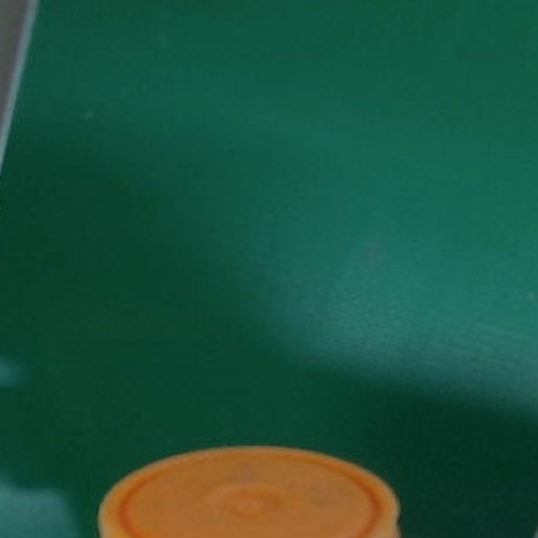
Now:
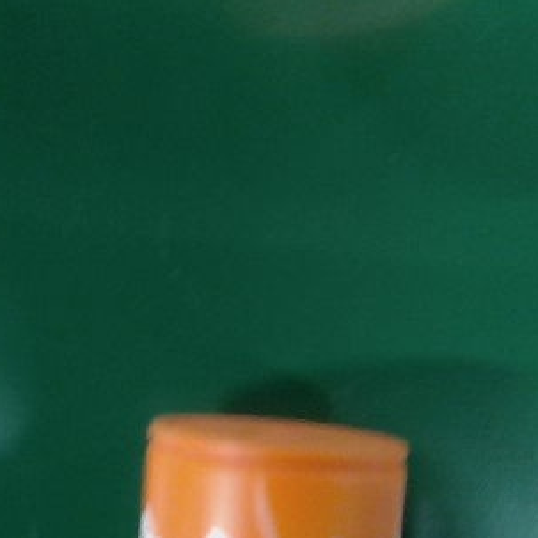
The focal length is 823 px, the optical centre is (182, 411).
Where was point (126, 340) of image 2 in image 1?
[224, 207]
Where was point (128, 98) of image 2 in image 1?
out of view
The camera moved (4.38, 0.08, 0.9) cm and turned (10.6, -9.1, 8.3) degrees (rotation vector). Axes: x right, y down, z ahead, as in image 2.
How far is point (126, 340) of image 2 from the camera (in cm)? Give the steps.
Same point in image 1: (224, 207)
Lens distortion: small
With the camera's turn undone = (224, 207) rotated by (-10.6, 9.1, -8.3) degrees = (335, 348)
Parallax in x = 335 − 126 = 209 px
Pixels from centre = 335 − 182 = 153 px
Depth = (focal length × move right − pixels from centre × move ahead) / parallax = (823 × 4.38 − 153 × 0.9) / 209 = (3604.74 − 137.7) / 209 = 3467.04 / 209 = 16.6 cm
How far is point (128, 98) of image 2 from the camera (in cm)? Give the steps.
Same point in image 1: out of view, so can't triangulate
Depth by eye ≈ 16.2 cm
